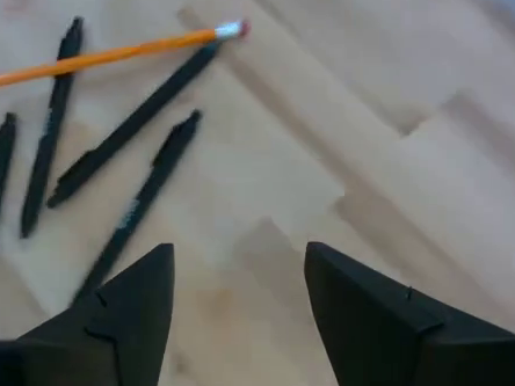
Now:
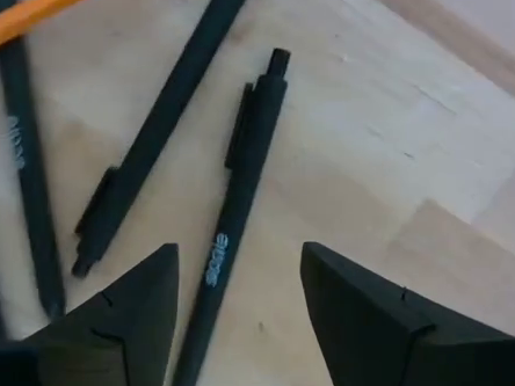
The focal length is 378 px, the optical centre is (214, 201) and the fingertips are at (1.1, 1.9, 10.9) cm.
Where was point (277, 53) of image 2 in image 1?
[196, 111]
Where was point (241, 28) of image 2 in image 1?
[185, 96]
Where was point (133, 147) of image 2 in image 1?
[105, 142]
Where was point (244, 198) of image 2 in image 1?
[156, 182]
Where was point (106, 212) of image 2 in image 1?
[78, 171]
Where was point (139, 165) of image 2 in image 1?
[105, 152]
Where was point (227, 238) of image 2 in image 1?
[140, 202]
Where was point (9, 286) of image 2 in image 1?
[8, 203]
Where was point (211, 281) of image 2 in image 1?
[122, 224]
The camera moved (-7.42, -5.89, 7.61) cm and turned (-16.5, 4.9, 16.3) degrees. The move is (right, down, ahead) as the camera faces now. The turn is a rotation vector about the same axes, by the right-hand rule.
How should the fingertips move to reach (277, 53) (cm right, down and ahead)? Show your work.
Match in image 1: (196, 111)
Lens distortion: small
With the camera's turn undone = (196, 111) rotated by (16.5, -4.9, -16.3) degrees = (115, -1)
Disparity in x = 115 - 277 = -162 px
Pixels from centre = 115 - 214 = -99 px
Depth = (focal length × move right - pixels from centre × move ahead) / disparity = (378 × (-7.42) - (-99) × 7.61) / (-162) = (-2804.76 - (-753.39)) / (-162) = -2051.37 / (-162) = 12.7 cm
Right of the camera = (x - centre x) × depth / focal length = (277 - 214) × 12.7 / 378 = 2.1 cm
Down from the camera = (y - centre y) × depth / focal length = (53 - 201) × 12.7 / 378 = -5.0 cm
From the fingertips = (right, down, depth) - fingertips = (2.1, -5.0, 12.7) - (1.1, 1.9, 10.9) = (1.0, -6.9, 1.8) cm
Is that point where the fingertips would close? no
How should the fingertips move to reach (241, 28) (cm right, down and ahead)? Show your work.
Match in image 1: (185, 96)
Lens distortion: small
With the camera's turn undone = (185, 96) rotated by (16.5, -4.9, -16.3) degrees = (97, -16)
Disparity in x = 97 - 241 = -144 px
Pixels from centre = 97 - 214 = -117 px
Depth = (focal length × move right - pixels from centre × move ahead) / disparity = (378 × (-7.42) - (-117) × 7.61) / (-144) = (-2804.76 - (-890.37)) / (-144) = -1914.39 / (-144) = 13.3 cm
Right of the camera = (x - centre x) × depth / focal length = (241 - 214) × 13.3 / 378 = 1.0 cm
Down from the camera = (y - centre y) × depth / focal length = (28 - 201) × 13.3 / 378 = -6.1 cm
From the fingertips = (right, down, depth) - fingertips = (1.0, -6.1, 13.3) - (1.1, 1.9, 10.9) = (-0.1, -8.0, 2.4) cm
Is that point where the fingertips would close? no
